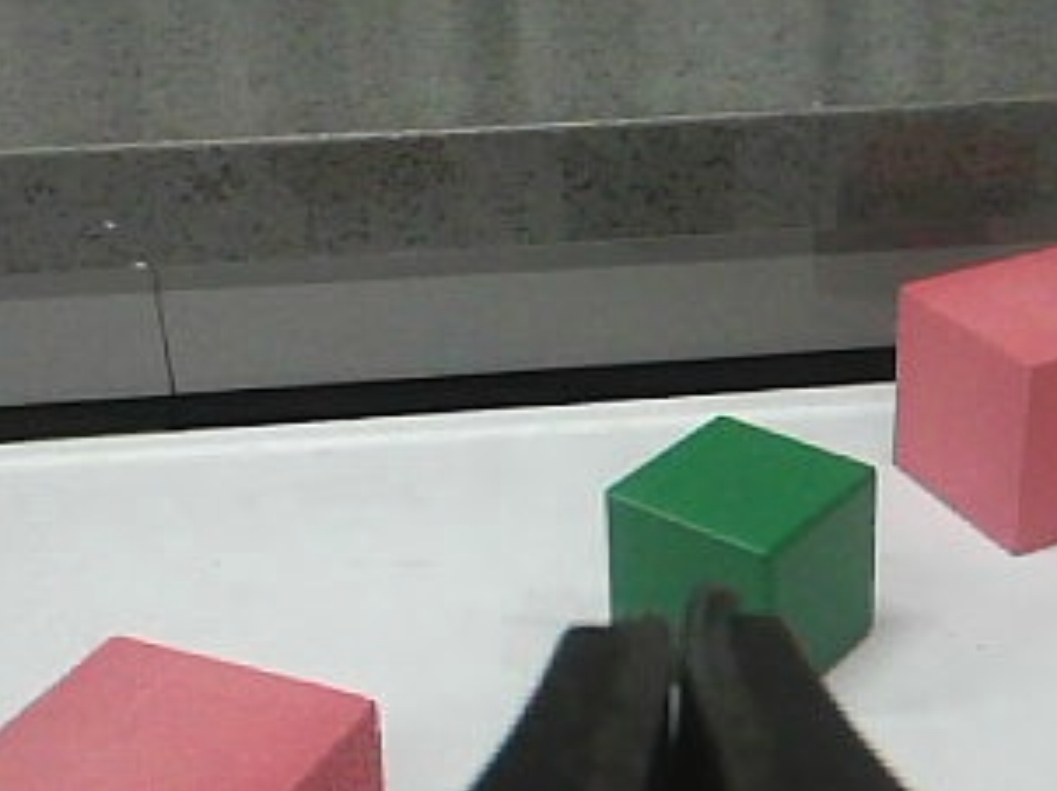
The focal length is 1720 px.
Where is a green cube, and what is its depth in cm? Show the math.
Location: (743, 509)
Edge pixels: (606, 498), (873, 570)
Size in the image = sqrt((873 - 606)^2 + (570 - 498)^2) = 277 px
True size: about 6.8 cm
Distance = focal length * true size / size in the image = 1720 * 6.8 / 277 = 42.2 cm
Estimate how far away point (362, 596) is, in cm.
45.8
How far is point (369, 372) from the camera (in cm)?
54.5
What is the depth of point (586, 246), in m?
0.530
